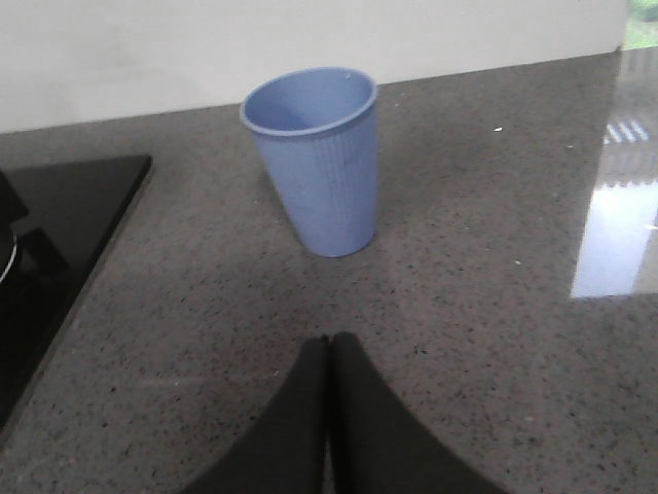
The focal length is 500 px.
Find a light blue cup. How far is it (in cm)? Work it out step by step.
Location: (309, 117)
Opposite edges: (308, 69), (308, 249)
Size in pixels = 249 − 69 = 180 px
Physical size ≈ 12.2 cm
Distance from the camera = focal length × physical size ÷ size in pixels = 500 × 12.2 ÷ 180 = 33.9 cm
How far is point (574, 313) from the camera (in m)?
0.291
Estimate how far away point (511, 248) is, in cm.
33.6
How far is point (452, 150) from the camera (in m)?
0.432
